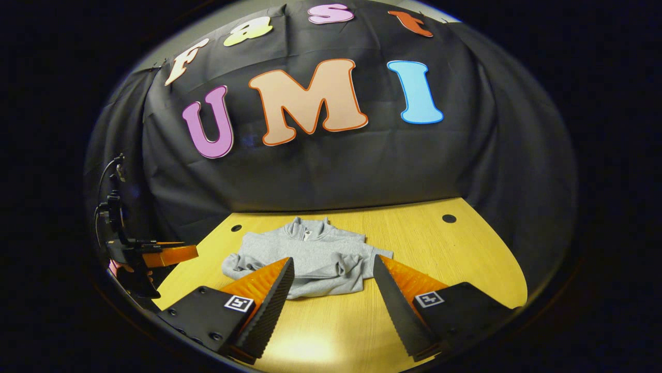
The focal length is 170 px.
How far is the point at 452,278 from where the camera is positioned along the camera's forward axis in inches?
9.92

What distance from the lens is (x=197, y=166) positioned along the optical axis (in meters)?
0.575

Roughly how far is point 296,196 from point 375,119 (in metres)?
0.419

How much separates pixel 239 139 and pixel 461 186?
2.904 feet

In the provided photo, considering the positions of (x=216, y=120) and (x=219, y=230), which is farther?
(x=219, y=230)

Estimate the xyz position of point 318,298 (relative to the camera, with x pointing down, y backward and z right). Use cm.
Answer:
(26.8, -29.2, -2.9)

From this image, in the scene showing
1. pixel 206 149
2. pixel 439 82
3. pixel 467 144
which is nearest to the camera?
pixel 439 82

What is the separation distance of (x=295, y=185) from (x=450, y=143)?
59.5 centimetres

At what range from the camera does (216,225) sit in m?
0.707

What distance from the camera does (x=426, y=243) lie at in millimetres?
386

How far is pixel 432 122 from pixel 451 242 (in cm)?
43.2

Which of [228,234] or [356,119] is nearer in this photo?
[356,119]

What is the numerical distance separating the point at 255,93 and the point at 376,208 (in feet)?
2.143

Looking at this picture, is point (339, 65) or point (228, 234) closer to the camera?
point (339, 65)

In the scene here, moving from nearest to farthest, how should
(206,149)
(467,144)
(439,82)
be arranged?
(439,82)
(467,144)
(206,149)

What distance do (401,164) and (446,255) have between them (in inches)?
13.80

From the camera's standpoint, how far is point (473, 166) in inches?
18.71

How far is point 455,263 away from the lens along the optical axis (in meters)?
0.289

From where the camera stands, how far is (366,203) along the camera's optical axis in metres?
0.591

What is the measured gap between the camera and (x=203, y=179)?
0.603 m

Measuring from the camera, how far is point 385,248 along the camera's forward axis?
0.407 meters

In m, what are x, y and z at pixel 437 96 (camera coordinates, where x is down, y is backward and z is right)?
(-0.372, -0.397, 0.367)

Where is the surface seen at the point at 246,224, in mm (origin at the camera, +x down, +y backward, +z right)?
(159, -613, -353)
